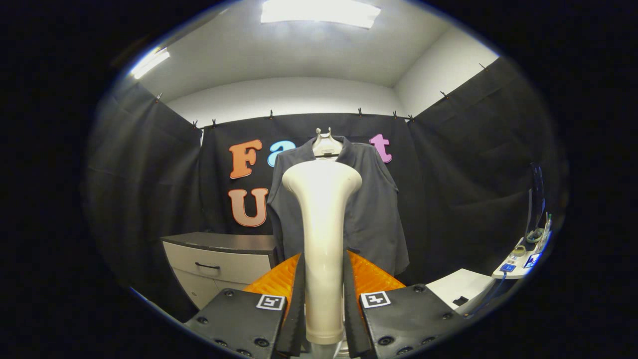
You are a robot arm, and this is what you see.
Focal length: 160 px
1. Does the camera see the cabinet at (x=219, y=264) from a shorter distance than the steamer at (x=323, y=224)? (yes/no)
No.
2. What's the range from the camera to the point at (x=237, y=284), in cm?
42.6
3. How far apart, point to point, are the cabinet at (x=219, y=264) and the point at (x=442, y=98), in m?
2.078
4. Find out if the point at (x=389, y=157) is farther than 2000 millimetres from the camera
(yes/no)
No.
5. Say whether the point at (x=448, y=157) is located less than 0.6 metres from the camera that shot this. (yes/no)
No.
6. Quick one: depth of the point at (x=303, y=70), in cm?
185.4
